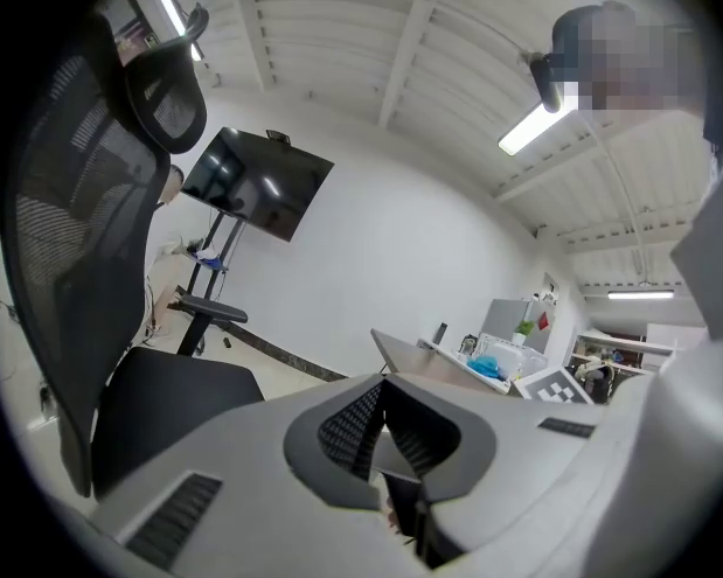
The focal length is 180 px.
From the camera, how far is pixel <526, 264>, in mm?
approx. 1716 mm
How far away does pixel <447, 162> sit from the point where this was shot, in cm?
approx. 160.1 cm
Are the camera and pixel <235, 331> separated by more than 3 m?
no
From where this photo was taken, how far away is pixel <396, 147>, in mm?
approx. 1546 mm
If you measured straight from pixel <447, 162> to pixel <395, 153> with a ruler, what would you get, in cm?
approx. 63.5 cm
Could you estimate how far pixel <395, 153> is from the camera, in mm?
approx. 1545 mm
